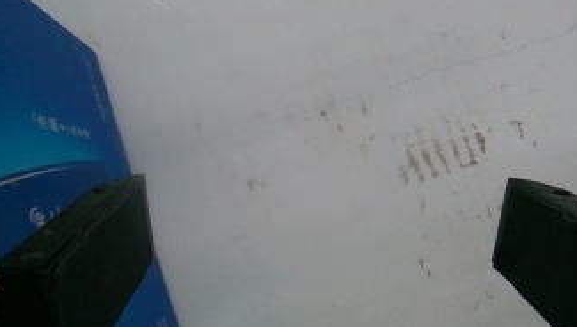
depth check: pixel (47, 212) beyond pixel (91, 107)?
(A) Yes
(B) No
(B)
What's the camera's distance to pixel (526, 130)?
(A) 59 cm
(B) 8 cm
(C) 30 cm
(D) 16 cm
(C)
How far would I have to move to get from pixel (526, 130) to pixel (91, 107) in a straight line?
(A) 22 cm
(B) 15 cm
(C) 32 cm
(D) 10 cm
(C)
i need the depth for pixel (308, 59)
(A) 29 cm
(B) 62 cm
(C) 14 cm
(A)
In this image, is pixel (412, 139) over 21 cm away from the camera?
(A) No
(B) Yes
(B)
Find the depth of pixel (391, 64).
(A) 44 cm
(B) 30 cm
(B)
